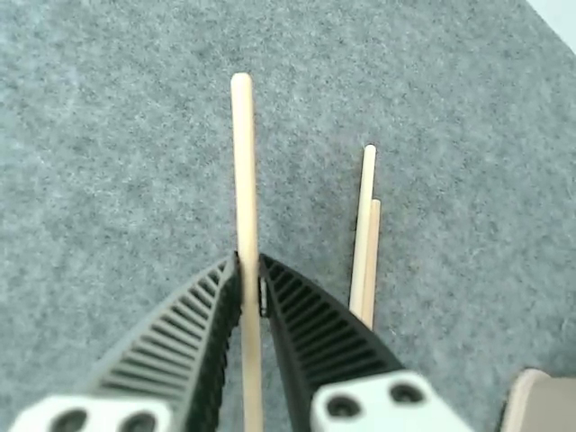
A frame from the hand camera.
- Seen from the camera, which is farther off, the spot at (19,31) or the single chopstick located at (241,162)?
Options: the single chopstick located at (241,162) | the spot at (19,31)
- the spot at (19,31)
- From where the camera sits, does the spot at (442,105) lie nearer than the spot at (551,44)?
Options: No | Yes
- Yes
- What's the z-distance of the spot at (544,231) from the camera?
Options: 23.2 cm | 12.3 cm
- 23.2 cm
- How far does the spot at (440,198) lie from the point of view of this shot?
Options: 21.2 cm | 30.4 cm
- 21.2 cm
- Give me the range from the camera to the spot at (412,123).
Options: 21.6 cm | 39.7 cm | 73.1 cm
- 21.6 cm
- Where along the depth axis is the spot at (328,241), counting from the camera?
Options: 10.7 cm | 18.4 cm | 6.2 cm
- 18.4 cm
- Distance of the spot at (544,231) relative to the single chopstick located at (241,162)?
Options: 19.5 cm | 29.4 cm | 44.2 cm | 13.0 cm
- 19.5 cm
